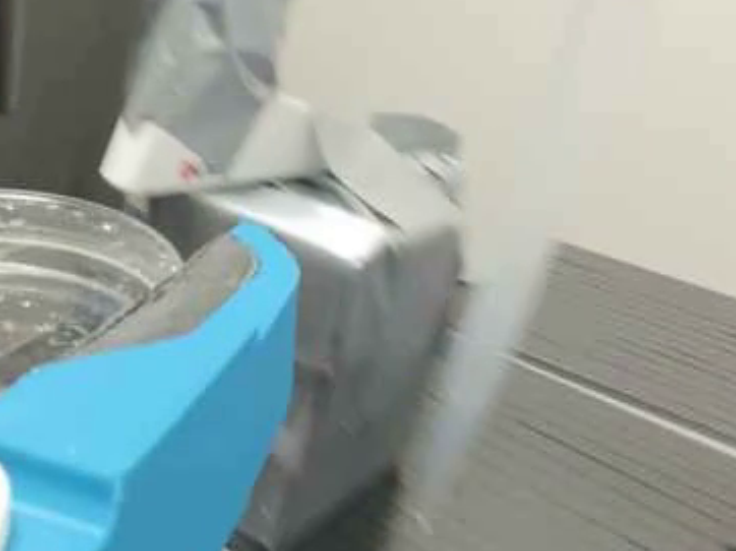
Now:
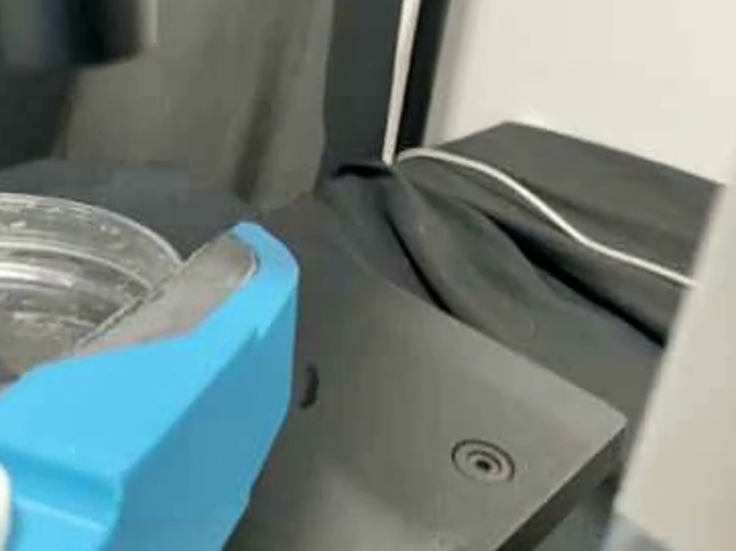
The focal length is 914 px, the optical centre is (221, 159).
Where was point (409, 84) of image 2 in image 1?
hidden
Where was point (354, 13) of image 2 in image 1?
hidden
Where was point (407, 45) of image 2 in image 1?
hidden
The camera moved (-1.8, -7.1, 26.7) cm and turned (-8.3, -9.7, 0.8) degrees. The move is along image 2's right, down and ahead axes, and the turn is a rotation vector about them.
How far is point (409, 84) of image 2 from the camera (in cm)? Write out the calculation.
Match in image 1: hidden, so can't triangulate
Depth ≈ 89.5 cm
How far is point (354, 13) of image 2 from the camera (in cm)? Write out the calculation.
Match in image 1: hidden, so can't triangulate
Depth ≈ 84.7 cm
